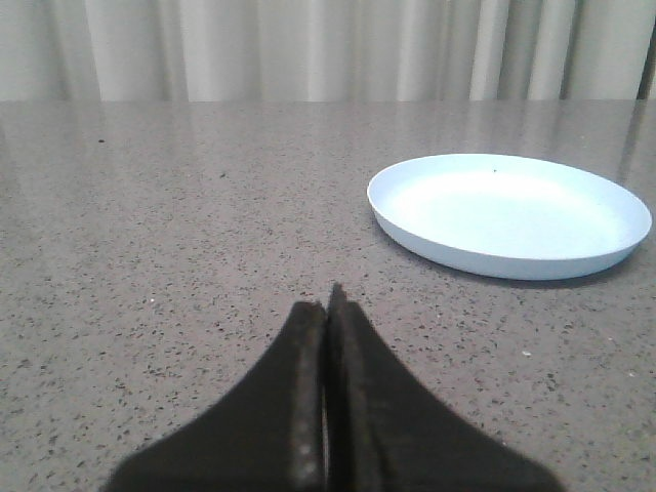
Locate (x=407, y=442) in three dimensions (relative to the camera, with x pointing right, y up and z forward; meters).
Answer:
(0.010, -0.028, 0.066)

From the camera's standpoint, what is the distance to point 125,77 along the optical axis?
0.729m

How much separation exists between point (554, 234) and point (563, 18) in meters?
0.503

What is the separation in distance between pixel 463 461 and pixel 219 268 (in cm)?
25.4

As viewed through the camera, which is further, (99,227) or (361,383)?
(99,227)

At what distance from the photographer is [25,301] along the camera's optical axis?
0.886 feet

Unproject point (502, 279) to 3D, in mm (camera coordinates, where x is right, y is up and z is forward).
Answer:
(101, -32, 292)

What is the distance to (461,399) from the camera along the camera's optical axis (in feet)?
0.681

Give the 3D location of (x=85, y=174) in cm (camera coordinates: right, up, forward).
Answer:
(-21.6, 4.3, 45.0)

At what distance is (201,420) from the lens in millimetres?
69

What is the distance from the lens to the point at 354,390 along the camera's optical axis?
0.081 metres

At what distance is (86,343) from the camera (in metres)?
0.240

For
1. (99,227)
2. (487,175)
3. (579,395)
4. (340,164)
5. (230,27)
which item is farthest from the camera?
(230,27)

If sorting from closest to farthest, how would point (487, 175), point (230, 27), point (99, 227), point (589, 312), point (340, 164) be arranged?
point (589, 312) < point (99, 227) < point (487, 175) < point (340, 164) < point (230, 27)

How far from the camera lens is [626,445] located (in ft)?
0.614

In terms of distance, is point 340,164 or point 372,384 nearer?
point 372,384

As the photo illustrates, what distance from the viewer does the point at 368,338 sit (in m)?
0.099

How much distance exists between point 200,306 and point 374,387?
0.202 metres

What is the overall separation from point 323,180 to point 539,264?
0.210m

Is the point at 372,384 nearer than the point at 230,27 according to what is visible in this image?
Yes

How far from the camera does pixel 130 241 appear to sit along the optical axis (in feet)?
1.094

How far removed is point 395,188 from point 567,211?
0.419 ft

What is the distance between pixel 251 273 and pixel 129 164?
0.244 m
